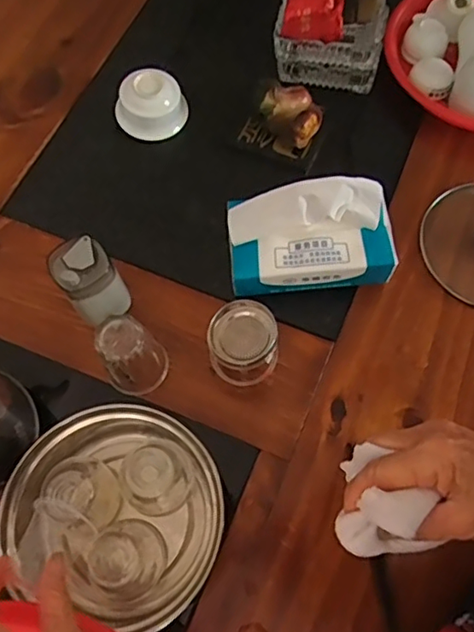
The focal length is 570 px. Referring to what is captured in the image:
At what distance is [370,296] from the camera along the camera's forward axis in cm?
57.4

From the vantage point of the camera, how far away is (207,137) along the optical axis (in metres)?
0.664

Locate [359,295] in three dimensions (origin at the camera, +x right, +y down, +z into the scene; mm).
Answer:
(125, -21, 576)

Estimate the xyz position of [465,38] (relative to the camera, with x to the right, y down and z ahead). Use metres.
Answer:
(0.271, -0.328, 0.656)

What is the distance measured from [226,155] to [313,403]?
1.000 ft

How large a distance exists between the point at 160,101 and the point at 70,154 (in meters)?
0.121

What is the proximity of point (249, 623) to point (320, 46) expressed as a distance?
58.6 cm

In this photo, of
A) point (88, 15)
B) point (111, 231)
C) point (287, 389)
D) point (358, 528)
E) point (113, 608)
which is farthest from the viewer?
point (88, 15)

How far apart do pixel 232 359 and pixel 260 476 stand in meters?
0.109

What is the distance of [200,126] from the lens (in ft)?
2.209

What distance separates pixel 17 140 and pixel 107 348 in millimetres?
329

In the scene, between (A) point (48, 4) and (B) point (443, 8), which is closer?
(B) point (443, 8)

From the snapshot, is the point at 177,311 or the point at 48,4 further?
the point at 48,4

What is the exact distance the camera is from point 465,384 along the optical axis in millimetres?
528

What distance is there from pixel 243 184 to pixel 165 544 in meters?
0.379

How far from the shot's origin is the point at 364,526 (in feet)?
1.125

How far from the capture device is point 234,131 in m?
0.661

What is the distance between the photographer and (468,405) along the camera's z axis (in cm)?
52.4

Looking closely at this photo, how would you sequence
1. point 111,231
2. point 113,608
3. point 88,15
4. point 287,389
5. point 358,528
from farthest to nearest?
1. point 88,15
2. point 111,231
3. point 287,389
4. point 113,608
5. point 358,528

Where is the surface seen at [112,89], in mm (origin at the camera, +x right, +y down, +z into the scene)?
(-150, -273, 683)

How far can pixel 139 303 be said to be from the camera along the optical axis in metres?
0.583

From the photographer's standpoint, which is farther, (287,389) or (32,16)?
(32,16)

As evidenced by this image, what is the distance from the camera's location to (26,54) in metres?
0.714
